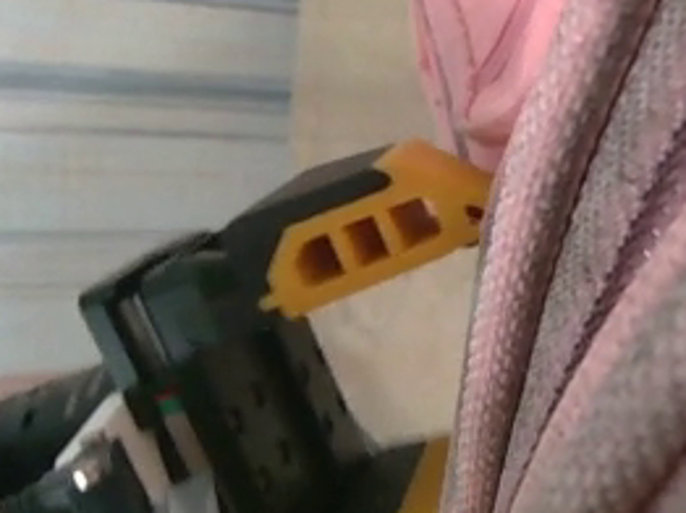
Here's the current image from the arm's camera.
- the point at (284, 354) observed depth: 27.1 centimetres
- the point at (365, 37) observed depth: 59.7 centimetres
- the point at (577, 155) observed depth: 6.2 centimetres
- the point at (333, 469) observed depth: 27.6 centimetres
